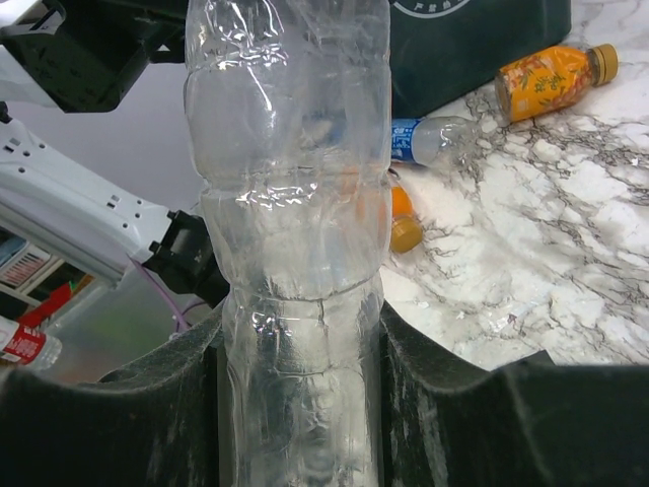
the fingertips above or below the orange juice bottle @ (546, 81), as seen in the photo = below
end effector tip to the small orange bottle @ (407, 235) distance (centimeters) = 30.5
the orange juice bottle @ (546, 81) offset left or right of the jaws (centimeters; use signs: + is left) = -24.7
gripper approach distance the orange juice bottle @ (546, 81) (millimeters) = 334
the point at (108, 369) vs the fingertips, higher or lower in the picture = lower
